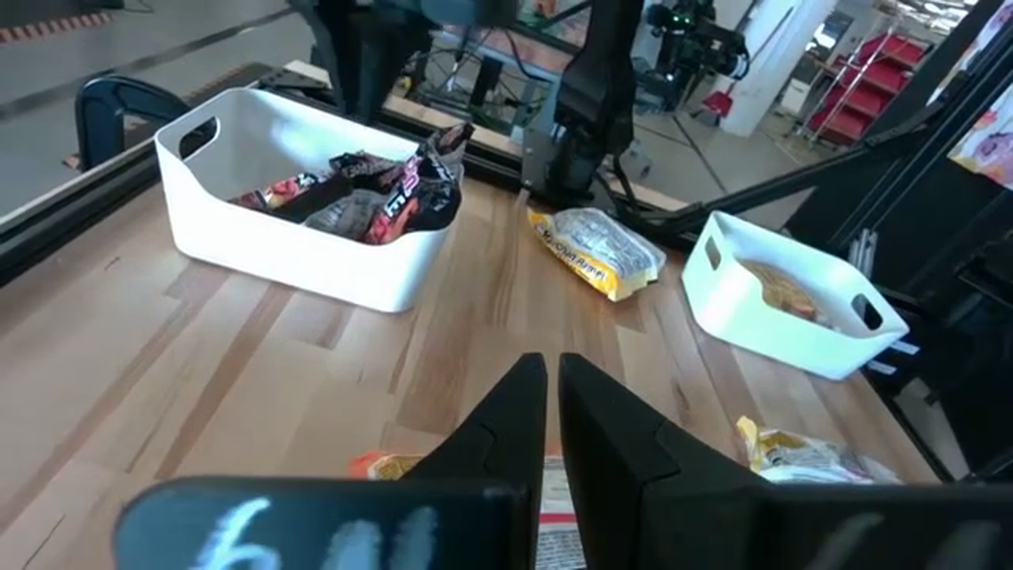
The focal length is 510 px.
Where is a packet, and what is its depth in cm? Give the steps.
Position in the image: (610, 255)
Endpoints: (551, 215), (648, 283)
Span in the image = sqrt((648 - 551)^2 + (283 - 215)^2) = 118 px
Physical span ≈ 12.9 cm
Distance from the camera = focal length * physical span / span in the image = 510 * 12.9 / 118 = 55.8 cm
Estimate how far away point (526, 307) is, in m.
0.453
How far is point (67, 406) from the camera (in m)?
0.252
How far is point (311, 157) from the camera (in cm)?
44.3
